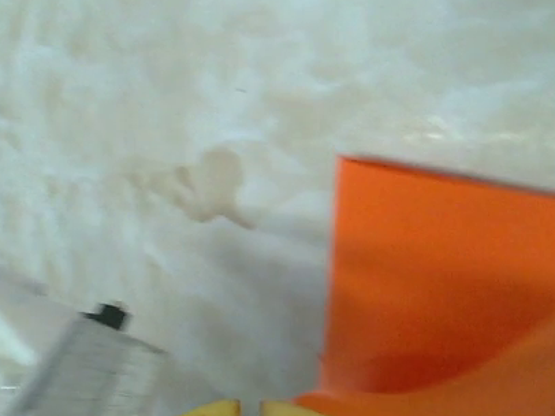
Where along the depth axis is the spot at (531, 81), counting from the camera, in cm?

10.7 centimeters

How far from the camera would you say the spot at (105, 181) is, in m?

0.245 meters

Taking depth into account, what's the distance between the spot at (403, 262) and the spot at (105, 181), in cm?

15.9 centimeters

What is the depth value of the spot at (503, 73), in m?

0.111 meters

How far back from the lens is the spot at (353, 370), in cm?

15.0 centimeters

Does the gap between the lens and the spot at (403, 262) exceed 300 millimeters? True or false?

False

